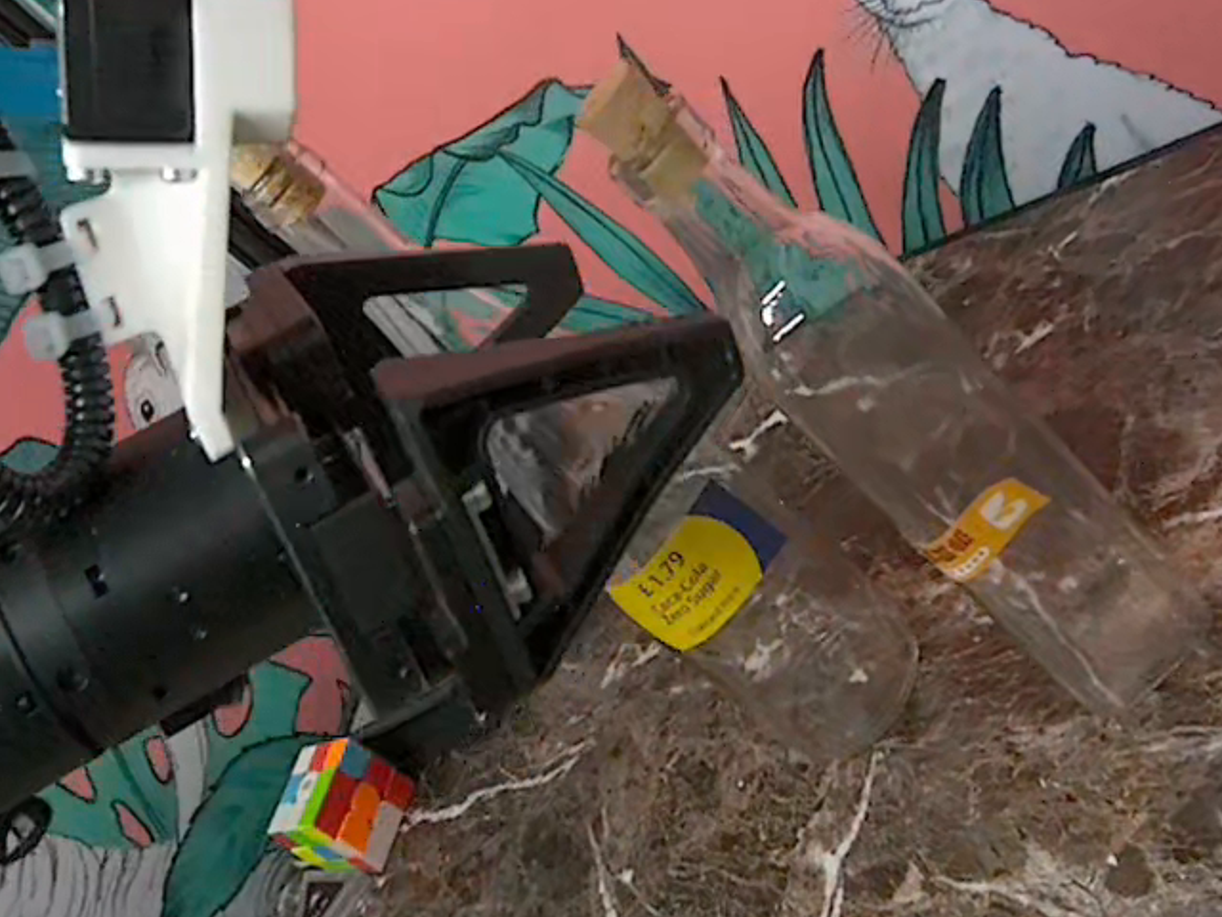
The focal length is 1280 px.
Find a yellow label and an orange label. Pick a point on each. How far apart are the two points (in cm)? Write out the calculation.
Yellow label: pixel (690, 575), depth ≈ 47.8 cm
Orange label: pixel (988, 526), depth ≈ 40.3 cm
Difference across the image ≈ 8.8 cm
Depth difference = 47.8 − 40.3 = 7.5 cm
Straight-line distance = √(difference across the image² + depth difference²) = √(8.8² + 7.5²) = 11.6 cm
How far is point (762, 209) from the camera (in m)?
0.372
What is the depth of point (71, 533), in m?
0.260
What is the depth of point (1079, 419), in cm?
54.7
